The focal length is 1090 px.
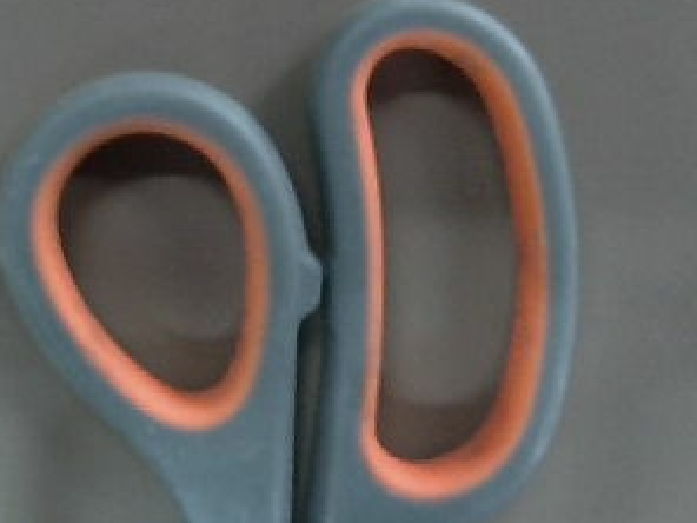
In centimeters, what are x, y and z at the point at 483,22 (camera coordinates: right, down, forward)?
(1.8, -3.3, 15.2)

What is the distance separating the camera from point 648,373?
0.549 ft

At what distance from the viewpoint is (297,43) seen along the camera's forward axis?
0.494 ft

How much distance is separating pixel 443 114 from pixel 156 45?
4.1 cm

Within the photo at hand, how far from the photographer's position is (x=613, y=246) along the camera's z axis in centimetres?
16.3

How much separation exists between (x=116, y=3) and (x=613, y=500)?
4.04 inches

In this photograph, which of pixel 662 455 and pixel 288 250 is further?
pixel 662 455

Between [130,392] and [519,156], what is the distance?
0.063 m

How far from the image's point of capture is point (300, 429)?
0.157m

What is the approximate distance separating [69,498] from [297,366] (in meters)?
0.038

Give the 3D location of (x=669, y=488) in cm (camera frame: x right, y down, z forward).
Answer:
(4.7, 3.4, 17.1)

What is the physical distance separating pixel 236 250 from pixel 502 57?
45 mm

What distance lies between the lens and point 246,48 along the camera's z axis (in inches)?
5.88

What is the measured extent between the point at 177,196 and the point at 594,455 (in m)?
0.073

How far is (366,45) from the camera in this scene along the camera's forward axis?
15.0 centimetres

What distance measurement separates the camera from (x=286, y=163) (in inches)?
6.01

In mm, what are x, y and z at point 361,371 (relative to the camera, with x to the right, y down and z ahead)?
(2, 15, 154)

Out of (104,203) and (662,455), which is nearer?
(104,203)

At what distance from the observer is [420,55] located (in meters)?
0.153

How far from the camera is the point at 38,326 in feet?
0.488
